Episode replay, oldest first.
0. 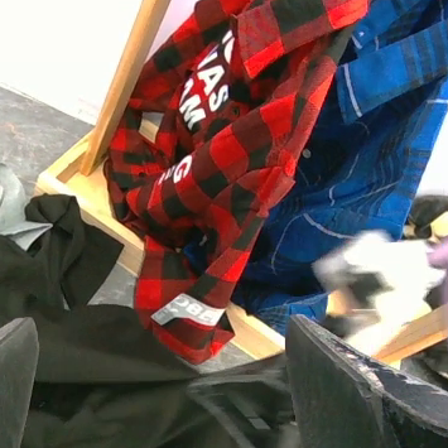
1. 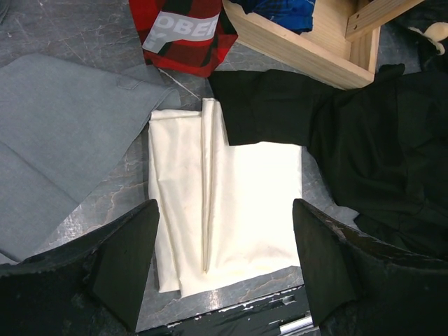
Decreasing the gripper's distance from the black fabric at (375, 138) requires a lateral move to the right.
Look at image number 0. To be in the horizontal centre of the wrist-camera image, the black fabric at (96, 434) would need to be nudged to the right.
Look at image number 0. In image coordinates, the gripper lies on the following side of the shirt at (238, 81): left.
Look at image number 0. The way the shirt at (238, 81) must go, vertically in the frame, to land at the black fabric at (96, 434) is down.
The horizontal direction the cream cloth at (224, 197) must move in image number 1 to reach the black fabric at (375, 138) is right.
